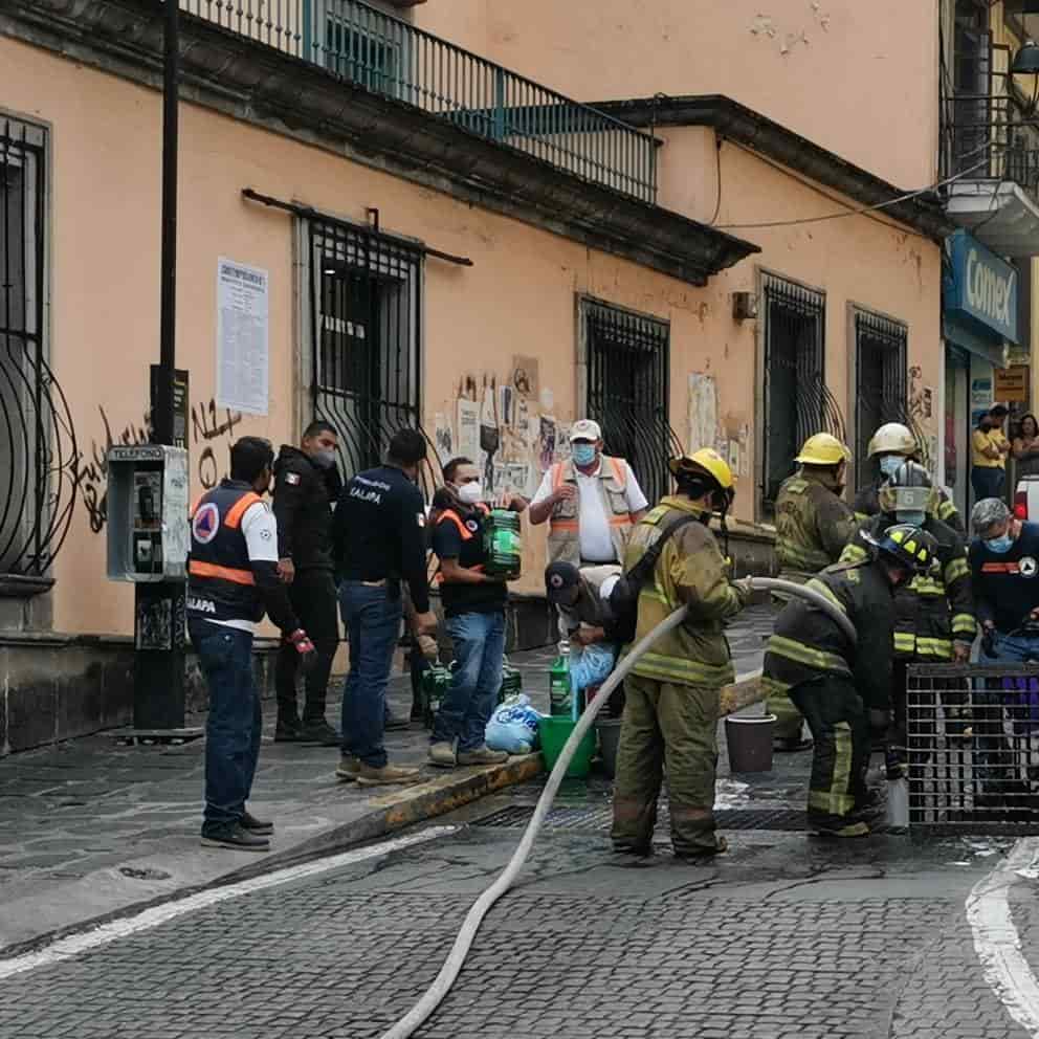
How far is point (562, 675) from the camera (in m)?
10.859
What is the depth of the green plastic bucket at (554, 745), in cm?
1098.4
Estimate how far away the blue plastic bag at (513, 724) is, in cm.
1107.0
